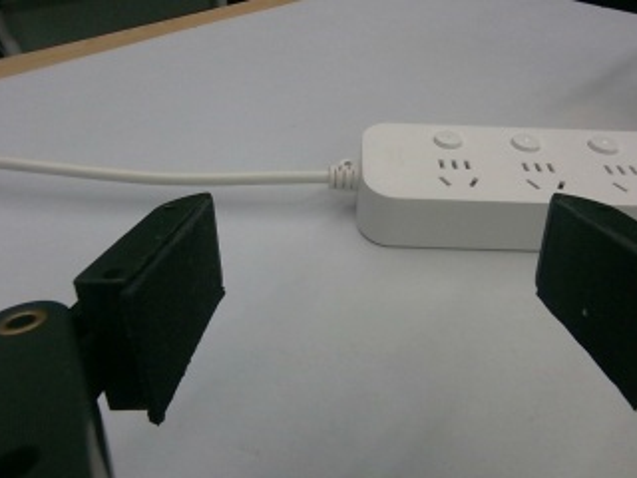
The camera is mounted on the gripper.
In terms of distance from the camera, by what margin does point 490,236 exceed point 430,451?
60 millimetres
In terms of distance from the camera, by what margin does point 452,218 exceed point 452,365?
33 millimetres
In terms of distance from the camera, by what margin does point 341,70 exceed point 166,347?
289 millimetres
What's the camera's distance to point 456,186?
202 millimetres
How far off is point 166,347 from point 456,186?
158 millimetres
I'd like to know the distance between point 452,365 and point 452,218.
69 millimetres
